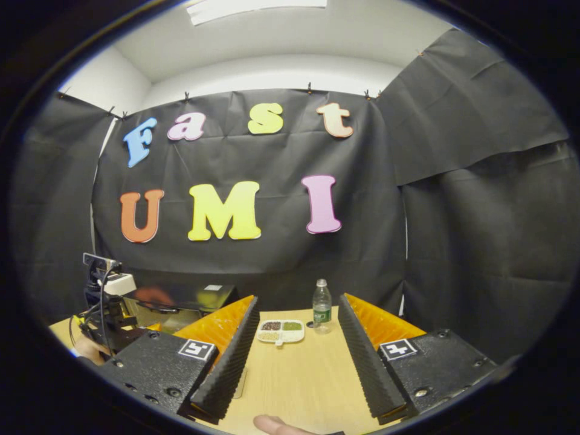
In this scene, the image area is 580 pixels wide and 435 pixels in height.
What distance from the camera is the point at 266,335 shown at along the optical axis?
0.541 metres

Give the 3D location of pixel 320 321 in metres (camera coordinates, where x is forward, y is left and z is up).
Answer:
(0.574, -0.101, -0.401)

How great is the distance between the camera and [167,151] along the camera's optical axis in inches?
34.96

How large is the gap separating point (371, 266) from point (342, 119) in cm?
95.6

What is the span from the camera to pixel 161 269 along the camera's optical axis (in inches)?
32.16

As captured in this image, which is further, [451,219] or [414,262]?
[414,262]

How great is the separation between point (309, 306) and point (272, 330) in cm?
35.0

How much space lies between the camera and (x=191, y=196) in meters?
0.896

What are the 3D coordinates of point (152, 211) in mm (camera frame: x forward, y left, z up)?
(840, 721, 38)

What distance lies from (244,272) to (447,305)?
0.953 m

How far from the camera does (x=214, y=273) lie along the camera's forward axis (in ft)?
2.799

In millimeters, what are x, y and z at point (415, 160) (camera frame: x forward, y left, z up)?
(783, -614, 325)

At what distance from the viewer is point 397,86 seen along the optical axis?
0.772 metres

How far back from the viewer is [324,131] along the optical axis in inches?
38.50

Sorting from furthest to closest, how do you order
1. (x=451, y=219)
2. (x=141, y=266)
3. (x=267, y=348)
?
(x=141, y=266)
(x=451, y=219)
(x=267, y=348)

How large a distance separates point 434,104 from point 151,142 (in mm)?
1503

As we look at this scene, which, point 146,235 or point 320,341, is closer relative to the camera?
point 320,341

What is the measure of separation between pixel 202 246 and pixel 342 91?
1397 millimetres

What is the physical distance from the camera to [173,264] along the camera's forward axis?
0.832 meters

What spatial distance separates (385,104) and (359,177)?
24.74 inches

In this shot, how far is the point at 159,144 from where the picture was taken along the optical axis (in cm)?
86.8

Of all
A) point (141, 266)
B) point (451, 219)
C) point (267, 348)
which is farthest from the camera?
point (141, 266)

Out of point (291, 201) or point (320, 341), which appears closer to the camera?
point (320, 341)
